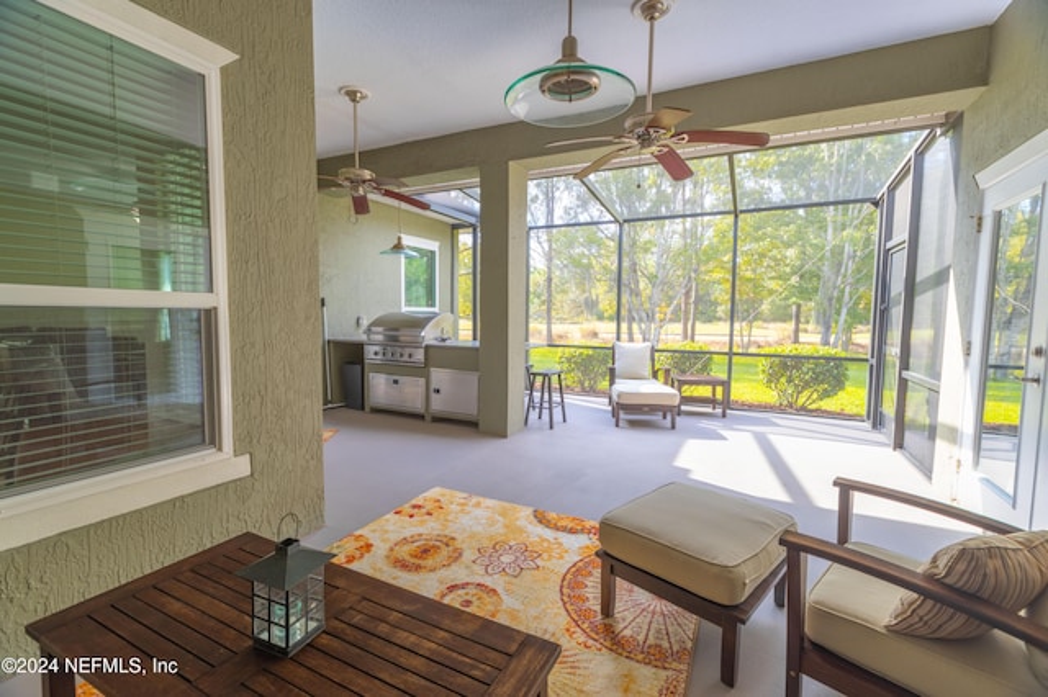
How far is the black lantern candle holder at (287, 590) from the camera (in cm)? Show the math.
Edges: (287, 537), (287, 656)
Real size ≈ 30.4 cm
Size in pixels = 656 - 537 = 119 px
Focal length ≈ 450 px
Distance from the camera = focal length · real size / size in pixels = 450 · 30.4 / 119 = 115.0 cm
